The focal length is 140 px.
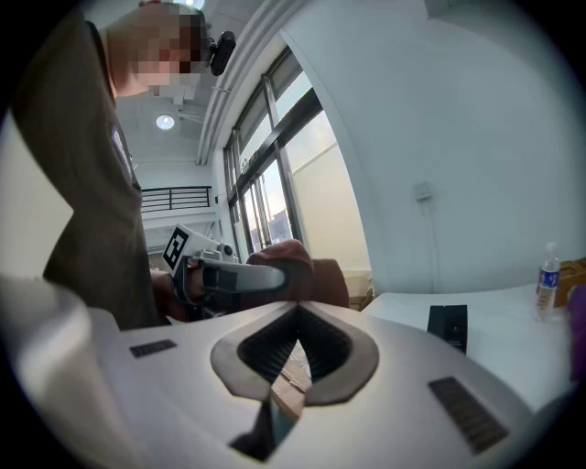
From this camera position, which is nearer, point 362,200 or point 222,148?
point 362,200

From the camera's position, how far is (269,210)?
6.988 feet

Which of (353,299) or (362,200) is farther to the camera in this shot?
(362,200)

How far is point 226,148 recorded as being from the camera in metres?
3.60

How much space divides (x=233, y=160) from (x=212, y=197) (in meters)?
1.66

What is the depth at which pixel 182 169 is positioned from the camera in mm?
3646

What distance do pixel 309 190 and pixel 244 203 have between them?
1.81m

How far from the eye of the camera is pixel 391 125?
0.56 meters

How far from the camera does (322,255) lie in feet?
4.82

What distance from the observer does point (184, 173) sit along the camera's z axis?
3677mm

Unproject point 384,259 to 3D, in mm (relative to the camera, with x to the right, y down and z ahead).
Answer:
(510, 152, 705)

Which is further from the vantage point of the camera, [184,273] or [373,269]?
[373,269]

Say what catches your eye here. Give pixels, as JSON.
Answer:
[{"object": "dark block", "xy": [448, 327]}]

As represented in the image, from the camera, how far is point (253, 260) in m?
0.17

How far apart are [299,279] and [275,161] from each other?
6.774 feet

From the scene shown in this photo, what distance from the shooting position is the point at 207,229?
4102 millimetres

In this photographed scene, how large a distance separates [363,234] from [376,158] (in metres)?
0.62

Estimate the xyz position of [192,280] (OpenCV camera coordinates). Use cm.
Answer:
(-13.1, 6.1, 14.9)
